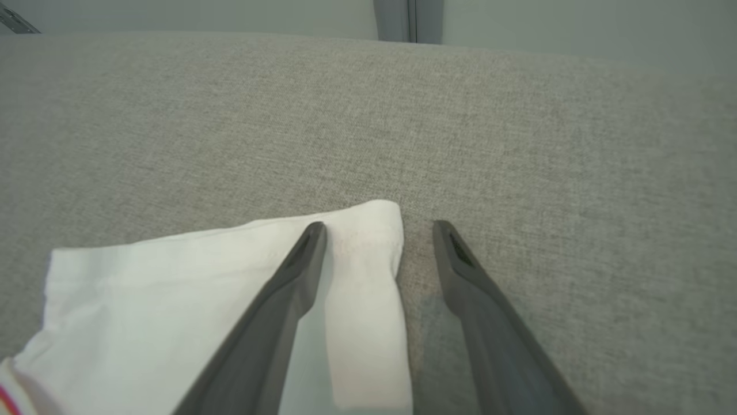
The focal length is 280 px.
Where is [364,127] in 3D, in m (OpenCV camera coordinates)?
(-0.001, -0.035, 0.126)

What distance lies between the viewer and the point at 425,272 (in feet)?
0.31

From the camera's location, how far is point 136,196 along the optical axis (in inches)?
4.67

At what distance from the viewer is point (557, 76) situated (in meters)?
0.13

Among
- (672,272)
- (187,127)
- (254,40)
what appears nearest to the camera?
(672,272)

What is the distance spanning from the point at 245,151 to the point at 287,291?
77 mm

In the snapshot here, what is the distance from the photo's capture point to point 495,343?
6.3 centimetres

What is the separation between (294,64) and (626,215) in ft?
0.54

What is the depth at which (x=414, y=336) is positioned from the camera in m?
0.09

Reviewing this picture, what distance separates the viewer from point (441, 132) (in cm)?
12.2

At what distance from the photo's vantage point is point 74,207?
0.12 m

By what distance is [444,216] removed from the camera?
104 mm

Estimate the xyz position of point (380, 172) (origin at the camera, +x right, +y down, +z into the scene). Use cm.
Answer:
(0.6, -1.4, 11.5)

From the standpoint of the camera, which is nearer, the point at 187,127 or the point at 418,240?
the point at 418,240

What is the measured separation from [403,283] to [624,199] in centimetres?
8.8

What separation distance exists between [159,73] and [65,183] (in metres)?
0.07

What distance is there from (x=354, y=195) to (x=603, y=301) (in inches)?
3.57

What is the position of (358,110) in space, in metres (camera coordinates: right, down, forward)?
(-0.004, -0.044, 0.131)

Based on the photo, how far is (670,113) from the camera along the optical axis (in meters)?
0.12

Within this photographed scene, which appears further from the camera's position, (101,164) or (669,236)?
(101,164)

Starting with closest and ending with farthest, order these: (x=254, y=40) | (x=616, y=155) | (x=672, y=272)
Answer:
1. (x=672, y=272)
2. (x=616, y=155)
3. (x=254, y=40)

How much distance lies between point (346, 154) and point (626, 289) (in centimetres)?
11.0
